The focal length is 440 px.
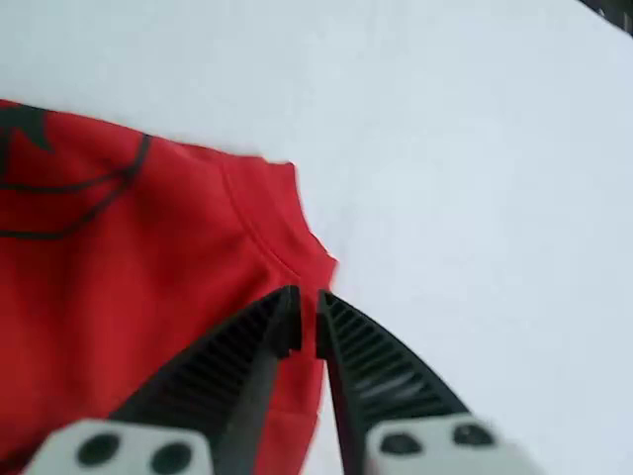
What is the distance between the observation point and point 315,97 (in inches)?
10.26

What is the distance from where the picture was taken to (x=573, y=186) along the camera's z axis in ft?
1.06

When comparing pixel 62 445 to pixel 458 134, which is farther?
pixel 458 134

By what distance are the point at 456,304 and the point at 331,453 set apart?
0.363 feet

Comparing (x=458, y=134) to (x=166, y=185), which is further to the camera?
(x=458, y=134)

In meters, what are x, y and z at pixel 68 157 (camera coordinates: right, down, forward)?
(-0.111, -0.034, 0.192)

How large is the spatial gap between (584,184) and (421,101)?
0.465ft

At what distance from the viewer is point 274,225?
220 mm

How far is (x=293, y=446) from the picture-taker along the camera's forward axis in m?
0.21

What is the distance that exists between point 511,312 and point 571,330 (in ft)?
0.16

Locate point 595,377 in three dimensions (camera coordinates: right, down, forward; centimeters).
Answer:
(17.9, 9.3, 29.7)

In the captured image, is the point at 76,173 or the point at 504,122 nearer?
the point at 76,173

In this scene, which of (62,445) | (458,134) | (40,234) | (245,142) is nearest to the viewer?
(62,445)

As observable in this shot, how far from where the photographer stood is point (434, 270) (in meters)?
0.27

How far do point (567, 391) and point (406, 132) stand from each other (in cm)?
19.4

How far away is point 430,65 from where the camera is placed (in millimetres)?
297

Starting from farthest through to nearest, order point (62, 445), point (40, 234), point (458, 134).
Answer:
1. point (458, 134)
2. point (40, 234)
3. point (62, 445)

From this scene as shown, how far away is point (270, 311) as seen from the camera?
0.12m

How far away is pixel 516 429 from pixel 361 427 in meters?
0.23

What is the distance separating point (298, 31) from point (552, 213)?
20.8 centimetres

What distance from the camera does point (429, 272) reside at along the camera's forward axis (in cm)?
26.5

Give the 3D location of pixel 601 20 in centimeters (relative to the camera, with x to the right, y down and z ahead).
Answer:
(23.3, -18.4, 37.5)

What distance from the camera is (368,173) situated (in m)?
0.26
